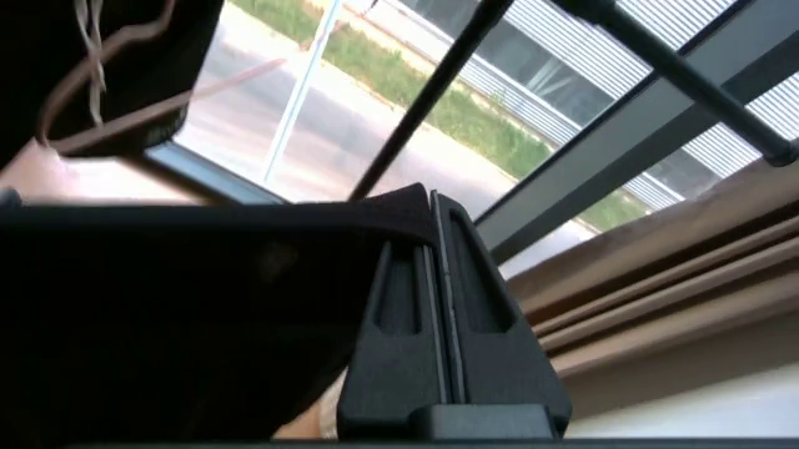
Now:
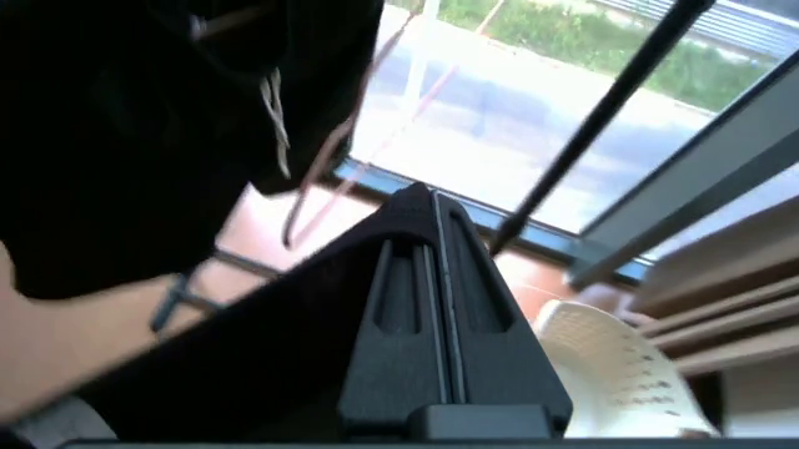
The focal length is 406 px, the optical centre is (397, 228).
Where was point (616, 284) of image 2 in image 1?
hidden
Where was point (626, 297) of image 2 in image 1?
hidden
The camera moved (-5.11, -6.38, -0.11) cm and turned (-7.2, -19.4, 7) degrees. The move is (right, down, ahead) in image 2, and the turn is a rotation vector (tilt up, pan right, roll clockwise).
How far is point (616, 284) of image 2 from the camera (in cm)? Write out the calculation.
In image 1: hidden, so can't triangulate
Depth by eye ≈ 100.0 cm
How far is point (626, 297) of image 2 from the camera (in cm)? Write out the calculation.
In image 1: hidden, so can't triangulate
Depth by eye ≈ 98.5 cm
